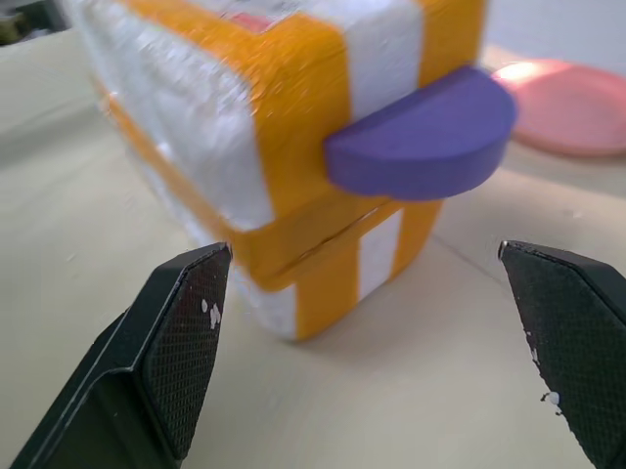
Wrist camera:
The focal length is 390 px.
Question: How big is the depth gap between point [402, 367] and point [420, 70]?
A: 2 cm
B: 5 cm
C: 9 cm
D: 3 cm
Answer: C

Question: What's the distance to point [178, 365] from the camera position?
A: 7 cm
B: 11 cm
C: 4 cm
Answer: A

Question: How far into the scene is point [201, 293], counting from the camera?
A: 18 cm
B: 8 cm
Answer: B

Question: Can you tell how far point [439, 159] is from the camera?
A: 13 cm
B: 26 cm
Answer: A

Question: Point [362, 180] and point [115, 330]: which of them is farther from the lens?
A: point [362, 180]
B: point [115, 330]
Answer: A

